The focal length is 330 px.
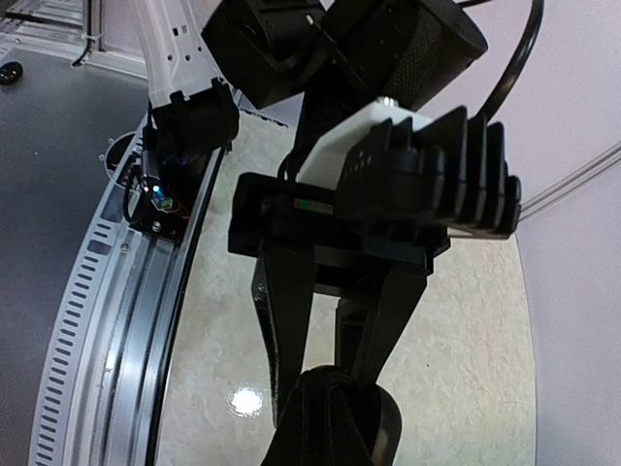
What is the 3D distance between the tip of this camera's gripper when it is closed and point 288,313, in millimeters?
38

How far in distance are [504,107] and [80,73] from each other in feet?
2.407

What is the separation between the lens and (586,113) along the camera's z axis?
458mm

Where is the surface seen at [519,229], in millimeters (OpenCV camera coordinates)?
(541, -6, 748)

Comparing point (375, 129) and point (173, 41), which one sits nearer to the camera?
point (375, 129)

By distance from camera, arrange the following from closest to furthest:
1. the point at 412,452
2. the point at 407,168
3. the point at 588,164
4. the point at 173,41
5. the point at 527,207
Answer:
1. the point at 407,168
2. the point at 173,41
3. the point at 412,452
4. the point at 588,164
5. the point at 527,207

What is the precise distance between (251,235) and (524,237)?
807 millimetres

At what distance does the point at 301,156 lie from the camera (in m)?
0.164

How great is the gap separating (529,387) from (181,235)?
711 millimetres

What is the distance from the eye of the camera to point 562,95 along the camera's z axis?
443mm

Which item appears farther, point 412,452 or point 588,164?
point 588,164

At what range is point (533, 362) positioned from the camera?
57.4 centimetres

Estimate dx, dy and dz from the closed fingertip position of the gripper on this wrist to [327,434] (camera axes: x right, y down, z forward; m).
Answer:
(0.003, -0.004, -0.024)

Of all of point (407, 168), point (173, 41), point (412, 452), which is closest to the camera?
point (407, 168)

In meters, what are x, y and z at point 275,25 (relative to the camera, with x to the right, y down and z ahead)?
(-0.022, -0.124, 0.173)

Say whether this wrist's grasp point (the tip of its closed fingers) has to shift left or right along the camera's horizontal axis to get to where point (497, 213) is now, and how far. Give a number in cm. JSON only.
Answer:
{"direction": "right", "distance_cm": 3.6}

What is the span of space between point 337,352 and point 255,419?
233 millimetres

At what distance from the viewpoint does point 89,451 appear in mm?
234

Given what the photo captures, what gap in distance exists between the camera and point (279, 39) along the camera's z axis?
0.174m

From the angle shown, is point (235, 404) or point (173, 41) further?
point (235, 404)

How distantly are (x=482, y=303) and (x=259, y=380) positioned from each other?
44.6 cm

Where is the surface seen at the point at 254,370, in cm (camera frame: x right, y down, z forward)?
(-6.6, 15.9, 35.5)

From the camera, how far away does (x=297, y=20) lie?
183mm

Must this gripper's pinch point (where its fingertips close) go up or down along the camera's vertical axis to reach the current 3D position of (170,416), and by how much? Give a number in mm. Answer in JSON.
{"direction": "down", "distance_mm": 144}

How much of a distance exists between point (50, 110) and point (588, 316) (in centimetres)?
103.3

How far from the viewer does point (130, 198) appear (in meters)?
0.370

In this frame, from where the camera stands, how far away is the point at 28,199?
0.307m
